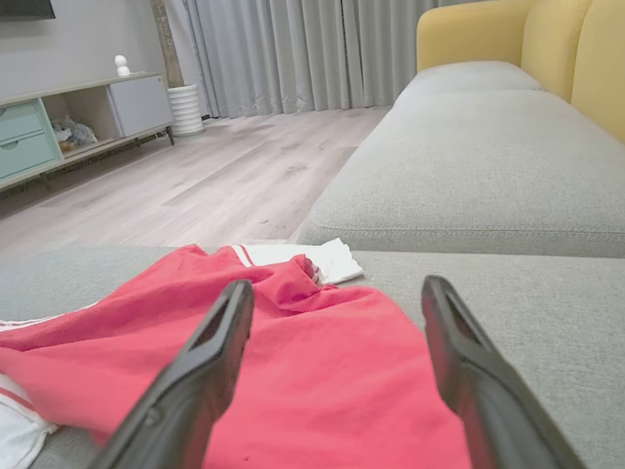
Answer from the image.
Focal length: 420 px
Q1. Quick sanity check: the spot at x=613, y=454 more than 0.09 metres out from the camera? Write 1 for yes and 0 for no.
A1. 1

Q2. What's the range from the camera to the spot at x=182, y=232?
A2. around 1.5 metres

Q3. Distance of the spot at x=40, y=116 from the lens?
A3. around 2.1 metres

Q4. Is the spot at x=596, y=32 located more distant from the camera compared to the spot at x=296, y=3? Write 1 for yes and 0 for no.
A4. 0

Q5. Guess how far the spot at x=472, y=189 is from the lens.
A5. around 0.6 metres

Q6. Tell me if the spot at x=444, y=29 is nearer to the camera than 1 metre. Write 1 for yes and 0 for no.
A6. 0

